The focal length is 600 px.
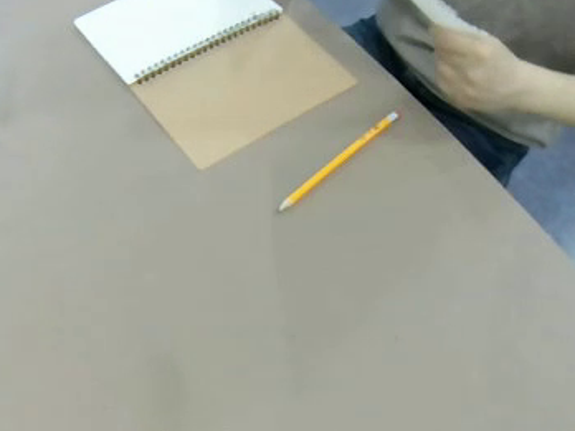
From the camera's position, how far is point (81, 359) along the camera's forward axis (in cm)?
47.1

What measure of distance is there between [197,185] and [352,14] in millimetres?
1645

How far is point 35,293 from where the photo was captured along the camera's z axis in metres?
0.497

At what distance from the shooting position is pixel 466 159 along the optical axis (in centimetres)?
61.3

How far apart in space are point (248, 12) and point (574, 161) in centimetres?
151.8

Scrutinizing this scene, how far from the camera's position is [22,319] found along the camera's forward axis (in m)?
0.484

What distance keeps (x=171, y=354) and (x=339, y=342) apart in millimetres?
141

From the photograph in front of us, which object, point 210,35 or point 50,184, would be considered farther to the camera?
point 210,35

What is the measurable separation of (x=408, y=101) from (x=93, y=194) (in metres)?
0.346

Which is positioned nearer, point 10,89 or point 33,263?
point 33,263

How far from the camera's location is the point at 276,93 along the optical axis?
2.084 ft

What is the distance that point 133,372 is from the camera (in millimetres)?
469

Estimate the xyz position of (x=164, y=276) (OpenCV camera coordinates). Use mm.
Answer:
(-108, 51, 515)

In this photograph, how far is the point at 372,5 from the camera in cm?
206.4

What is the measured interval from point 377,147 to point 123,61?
294 mm

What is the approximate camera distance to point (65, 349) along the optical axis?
0.474 meters

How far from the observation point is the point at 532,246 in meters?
0.565

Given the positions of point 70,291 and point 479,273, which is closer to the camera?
point 70,291

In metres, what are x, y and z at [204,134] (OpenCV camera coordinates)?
(-0.084, -0.082, 0.598)

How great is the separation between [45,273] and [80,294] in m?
0.041

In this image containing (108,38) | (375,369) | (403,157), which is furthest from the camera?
(108,38)

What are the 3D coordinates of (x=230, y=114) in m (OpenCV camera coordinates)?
(-0.059, -0.104, 0.614)

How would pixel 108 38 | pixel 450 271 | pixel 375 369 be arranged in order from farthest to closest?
pixel 108 38, pixel 450 271, pixel 375 369
